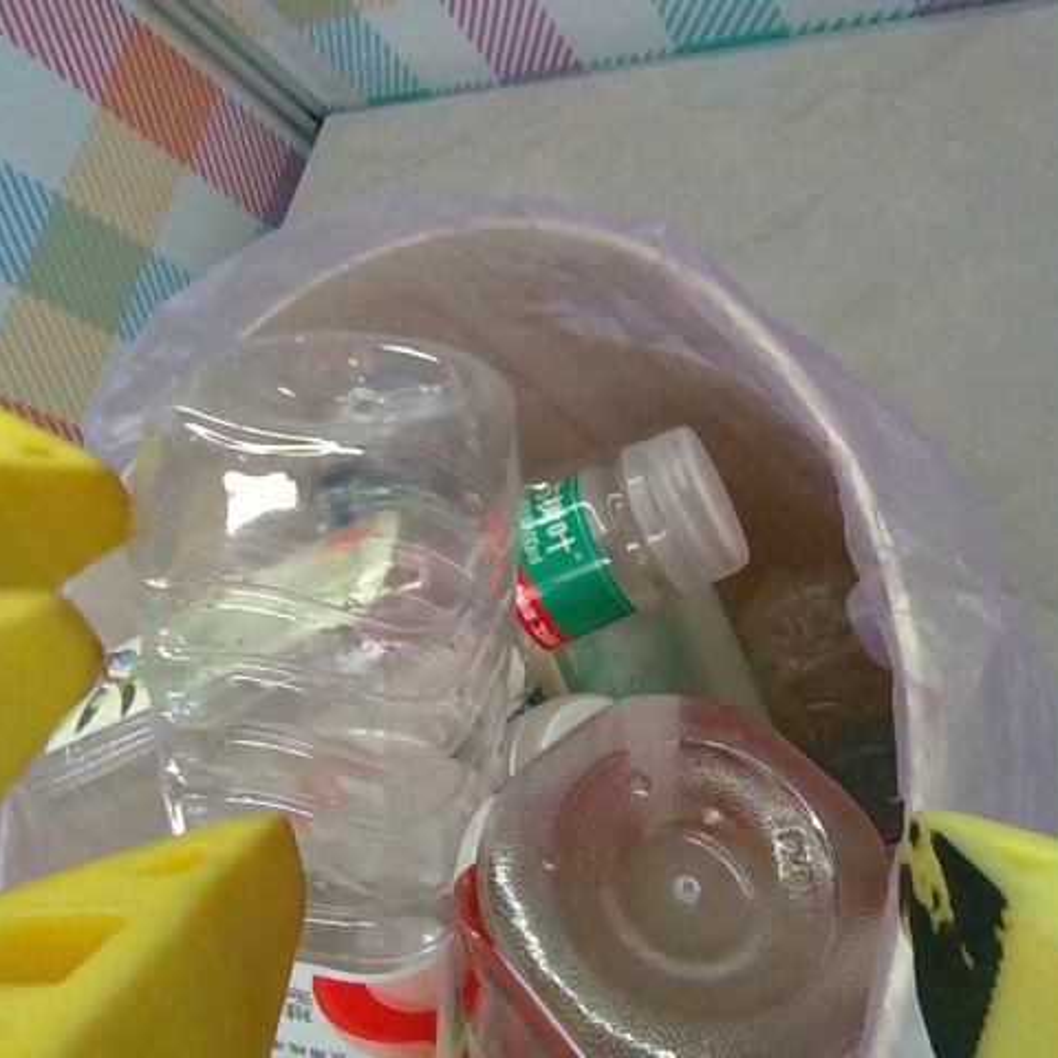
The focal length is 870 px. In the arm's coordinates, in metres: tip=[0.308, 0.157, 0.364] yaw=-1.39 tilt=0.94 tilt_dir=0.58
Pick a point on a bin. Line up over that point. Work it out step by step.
Bin: at (926, 571)
Where the gripper would land: (769, 864)
Error right in the picture ≈ 0.031 m
Error up in the picture ≈ 0.045 m
Picture right, in the arm's axes = (cos(yaw), sin(yaw)) = (cos(-1.39), sin(-1.39)) = (0.180, -0.984)
Picture up, in the arm's axes = (-sin(yaw), cos(yaw)) = (0.984, 0.180)
Move = error right * picture right + error up * picture up = 0.031 * (0.180, -0.984) + 0.045 * (0.984, 0.180) = (0.050, -0.022) m
Goal = tip + move = (0.308, 0.157) + (0.050, -0.022) = (0.358, 0.135) m
Length of the move = sqrt(0.050^2 + (-0.022)^2) = 0.055 m
Lined up already (within 0.02 m)? 0.055 >= 0.02, so no
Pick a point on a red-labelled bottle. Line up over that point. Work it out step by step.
Red-labelled bottle: at (673, 884)
Where the gripper would land: (769, 864)
Error right in the picture ≈ -0.015 m
Error up in the picture ≈ -0.002 m
Picture right, in the arm's axes = (cos(yaw), sin(yaw)) = (cos(-1.39), sin(-1.39)) = (0.180, -0.984)
Picture up, in the arm's axes = (-sin(yaw), cos(yaw)) = (0.984, 0.180)
Move = error right * picture right + error up * picture up = -0.015 * (0.180, -0.984) + (-0.002) * (0.984, 0.180) = (-0.005, 0.014) m
Goal = tip + move = (0.308, 0.157) + (-0.005, 0.014) = (0.303, 0.171) m
Length of the move = sqrt((-0.005)^2 + 0.014^2) = 0.015 m
Lined up already (within 0.02 m)? 0.015 < 0.02, so yes
